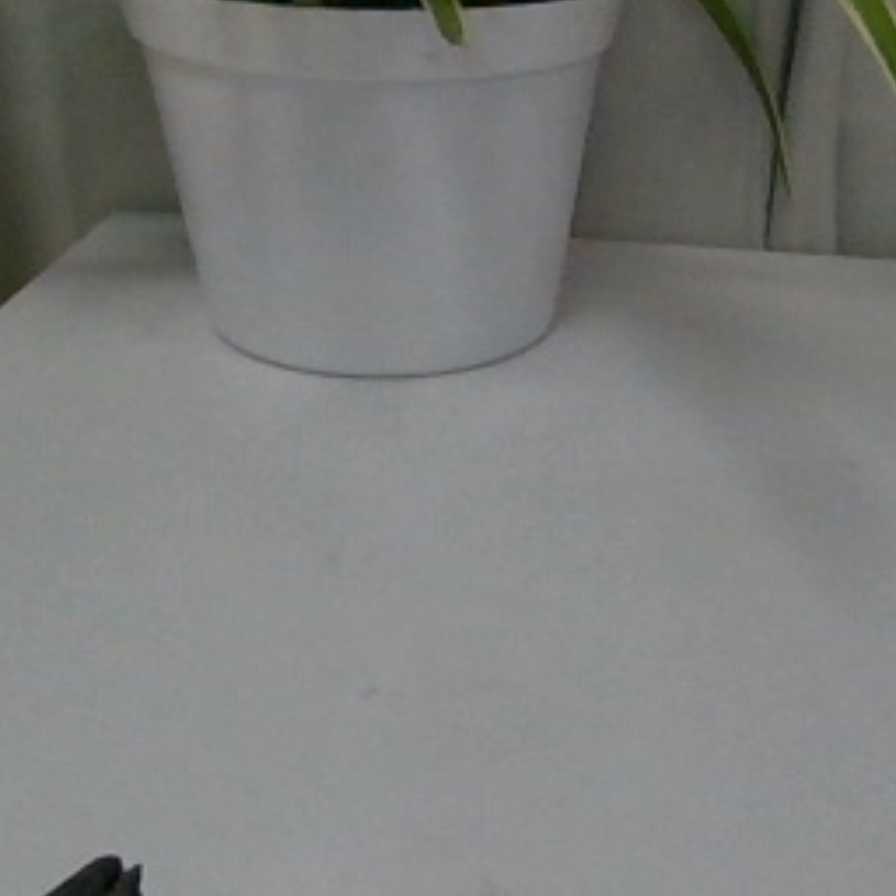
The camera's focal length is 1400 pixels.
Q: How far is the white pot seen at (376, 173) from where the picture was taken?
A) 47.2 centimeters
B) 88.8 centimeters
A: A
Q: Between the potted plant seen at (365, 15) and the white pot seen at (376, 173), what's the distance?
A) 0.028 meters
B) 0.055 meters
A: B
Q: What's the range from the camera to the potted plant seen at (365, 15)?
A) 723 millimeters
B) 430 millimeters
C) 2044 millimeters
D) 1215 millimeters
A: B
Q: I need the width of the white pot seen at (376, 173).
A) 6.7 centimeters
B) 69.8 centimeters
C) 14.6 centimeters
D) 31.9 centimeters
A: C
